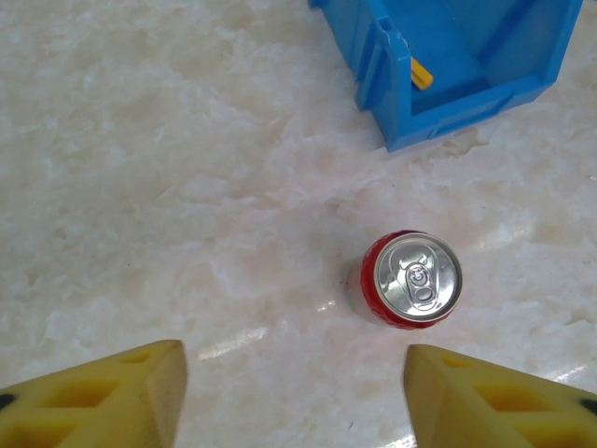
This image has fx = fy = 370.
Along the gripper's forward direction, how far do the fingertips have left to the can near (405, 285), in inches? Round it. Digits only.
5
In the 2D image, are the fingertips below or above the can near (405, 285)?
below
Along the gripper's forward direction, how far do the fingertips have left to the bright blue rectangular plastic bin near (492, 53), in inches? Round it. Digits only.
13
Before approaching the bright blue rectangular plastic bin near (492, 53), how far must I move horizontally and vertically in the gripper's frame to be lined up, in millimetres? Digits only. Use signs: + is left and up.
(-195, 68)
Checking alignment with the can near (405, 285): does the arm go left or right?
right
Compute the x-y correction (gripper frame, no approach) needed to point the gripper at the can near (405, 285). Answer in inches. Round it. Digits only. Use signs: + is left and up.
(-3, -2)
